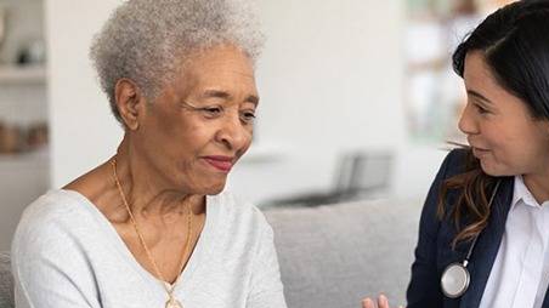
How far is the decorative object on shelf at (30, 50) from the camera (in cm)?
695.3
